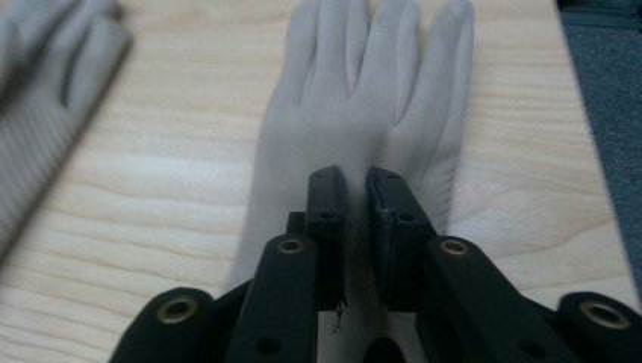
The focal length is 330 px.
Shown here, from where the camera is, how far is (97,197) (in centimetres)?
13.6

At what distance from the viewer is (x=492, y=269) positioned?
0.063 m

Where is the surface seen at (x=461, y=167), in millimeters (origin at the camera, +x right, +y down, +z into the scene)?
(52, -5, 122)

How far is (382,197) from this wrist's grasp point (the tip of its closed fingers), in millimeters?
28

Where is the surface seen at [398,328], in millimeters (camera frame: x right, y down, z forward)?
(21, 39, 86)

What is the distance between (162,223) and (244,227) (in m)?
0.037

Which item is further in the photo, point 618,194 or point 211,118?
point 618,194

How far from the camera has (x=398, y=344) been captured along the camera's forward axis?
0.275 ft

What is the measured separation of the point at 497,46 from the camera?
0.525ft

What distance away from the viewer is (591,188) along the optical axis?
0.408ft

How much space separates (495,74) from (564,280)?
93 mm

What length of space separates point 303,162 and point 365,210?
3.1 centimetres

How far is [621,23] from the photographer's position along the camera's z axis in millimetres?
981

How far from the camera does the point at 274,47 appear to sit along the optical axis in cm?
16.8

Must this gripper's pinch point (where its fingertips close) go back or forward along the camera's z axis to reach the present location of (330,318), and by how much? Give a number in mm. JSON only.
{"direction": "back", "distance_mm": 25}

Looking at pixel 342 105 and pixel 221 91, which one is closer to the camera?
pixel 342 105

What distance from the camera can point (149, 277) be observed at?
0.393 feet

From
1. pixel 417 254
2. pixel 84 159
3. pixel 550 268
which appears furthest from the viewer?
pixel 84 159

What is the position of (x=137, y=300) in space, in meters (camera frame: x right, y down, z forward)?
(-0.065, 0.043, 0.116)

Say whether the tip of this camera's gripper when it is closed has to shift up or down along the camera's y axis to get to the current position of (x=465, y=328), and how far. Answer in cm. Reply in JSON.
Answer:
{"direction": "down", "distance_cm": 1.8}

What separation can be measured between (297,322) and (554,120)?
14.4 centimetres

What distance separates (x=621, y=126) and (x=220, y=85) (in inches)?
41.58

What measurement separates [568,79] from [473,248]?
128 mm

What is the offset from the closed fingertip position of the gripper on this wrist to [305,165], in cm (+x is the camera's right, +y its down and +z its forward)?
(-1.4, -1.2, 0.3)

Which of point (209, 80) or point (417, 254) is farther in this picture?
point (209, 80)

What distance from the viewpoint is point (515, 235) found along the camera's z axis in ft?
0.387

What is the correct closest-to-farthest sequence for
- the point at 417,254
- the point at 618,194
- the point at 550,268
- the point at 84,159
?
the point at 417,254 < the point at 550,268 < the point at 84,159 < the point at 618,194
